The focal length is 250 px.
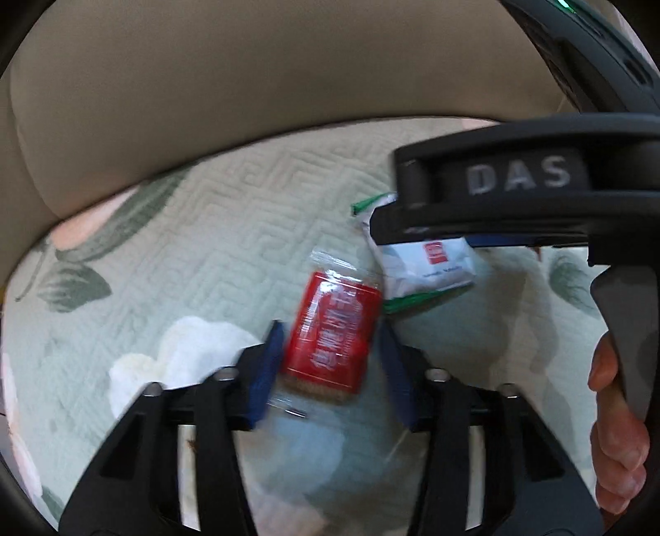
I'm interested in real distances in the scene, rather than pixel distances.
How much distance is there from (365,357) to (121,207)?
0.207 meters

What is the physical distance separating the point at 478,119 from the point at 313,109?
0.651ft

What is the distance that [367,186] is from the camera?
166 millimetres

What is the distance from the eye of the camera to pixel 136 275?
0.427 ft

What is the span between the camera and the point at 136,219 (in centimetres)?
14.7

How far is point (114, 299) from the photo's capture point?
0.121 meters

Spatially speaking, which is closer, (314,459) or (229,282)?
(314,459)

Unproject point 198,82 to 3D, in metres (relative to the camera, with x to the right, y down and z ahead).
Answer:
(-0.087, -0.121, 0.118)

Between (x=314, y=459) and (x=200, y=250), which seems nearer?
(x=314, y=459)

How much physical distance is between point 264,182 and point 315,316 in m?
0.101

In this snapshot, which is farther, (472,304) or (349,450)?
(472,304)

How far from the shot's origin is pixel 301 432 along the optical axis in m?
0.099

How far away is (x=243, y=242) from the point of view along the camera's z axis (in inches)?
5.69

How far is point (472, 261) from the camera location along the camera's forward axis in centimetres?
14.8

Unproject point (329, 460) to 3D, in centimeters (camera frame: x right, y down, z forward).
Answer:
(0.0, 9.1, 9.3)

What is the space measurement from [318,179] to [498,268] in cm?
13.7

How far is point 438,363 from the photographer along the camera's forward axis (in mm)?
118

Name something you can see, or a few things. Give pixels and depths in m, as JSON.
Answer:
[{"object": "beige backrest", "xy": [248, 82], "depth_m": 0.134}, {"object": "red snack packet", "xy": [330, 343], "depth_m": 0.109}, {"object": "white packet", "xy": [429, 263], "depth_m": 0.127}, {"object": "pale green quilted cover", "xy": [206, 230], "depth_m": 0.147}]
